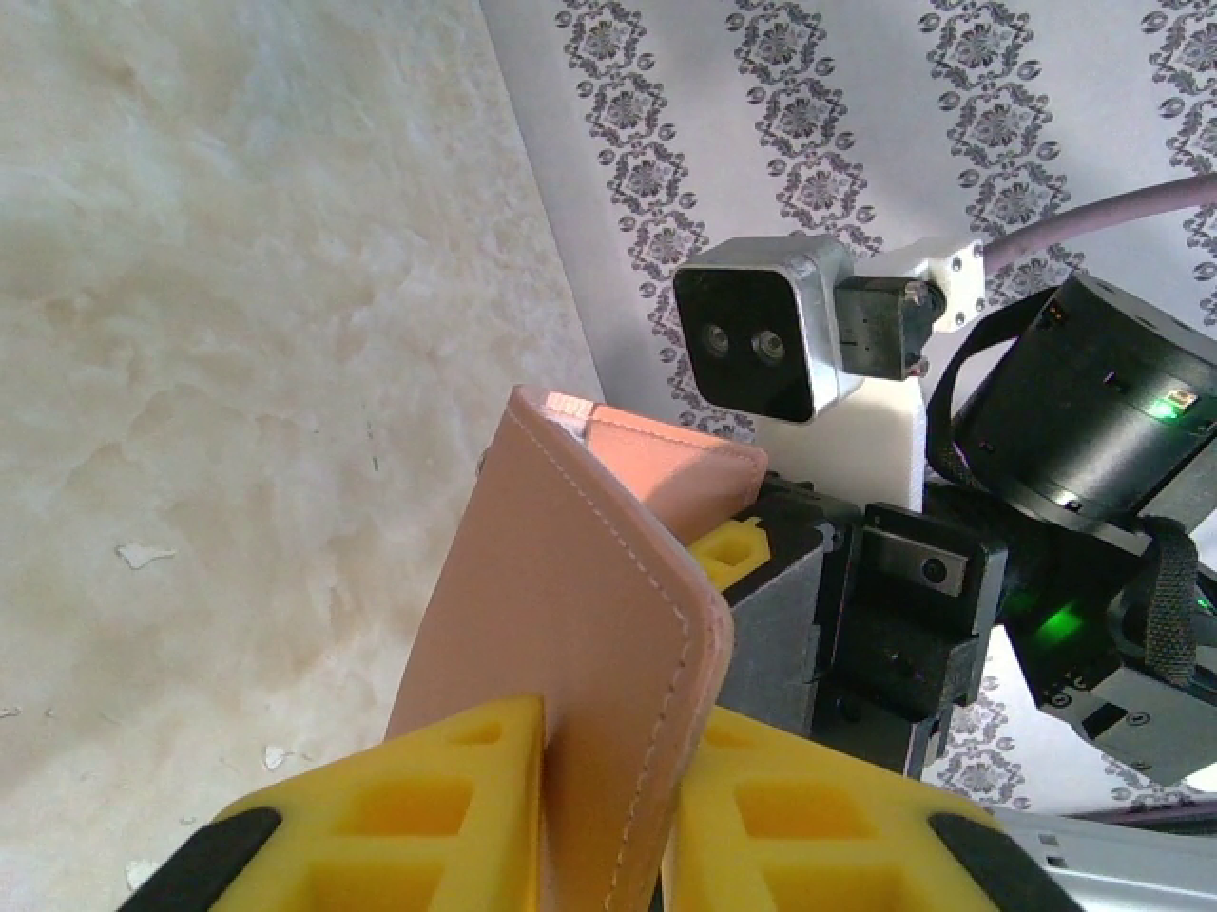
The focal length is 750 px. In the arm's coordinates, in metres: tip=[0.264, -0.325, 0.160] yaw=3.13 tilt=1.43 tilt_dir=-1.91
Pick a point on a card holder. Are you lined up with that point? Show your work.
Card holder: pixel (580, 569)
Where the gripper would land, going straight down: left of the picture
Offset right in the picture ≈ -0.015 m, ignoring height (the point only appears right of the landing spot because of the viewpoint)
Offset up in the picture ≈ 0.014 m
Picture right, in the arm's axes = (cos(yaw), sin(yaw)) = (cos(3.13), sin(3.13)) = (-1.000, 0.012)
Picture up, in the arm's axes = (-sin(yaw), cos(yaw)) = (-0.012, -1.000)
Move = offset right × picture right + offset up × picture up = -0.015 × (-1.000, 0.012) + 0.014 × (-0.012, -1.000) = (0.015, -0.014) m
New position = tip + move = (0.264, -0.325) + (0.015, -0.014) = (0.279, -0.339) m
Distance to move = √(0.015² + (-0.014)²) = 0.021 m
Lined up (within 0.02 m)? 0.021 ≥ 0.02, so no
